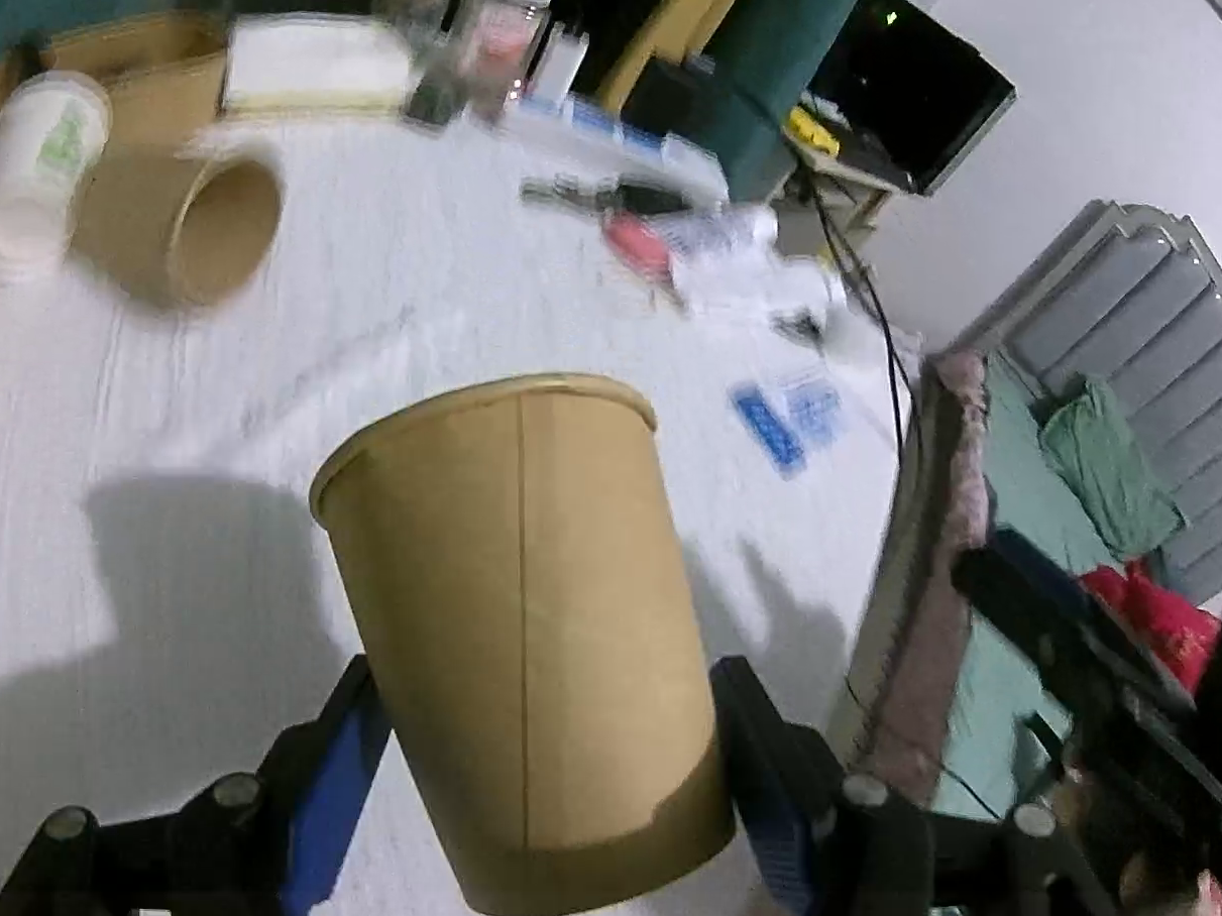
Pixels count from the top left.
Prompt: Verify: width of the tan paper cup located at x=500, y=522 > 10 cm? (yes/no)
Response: No

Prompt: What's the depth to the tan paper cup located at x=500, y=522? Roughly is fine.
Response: Looks like 0.09 m.

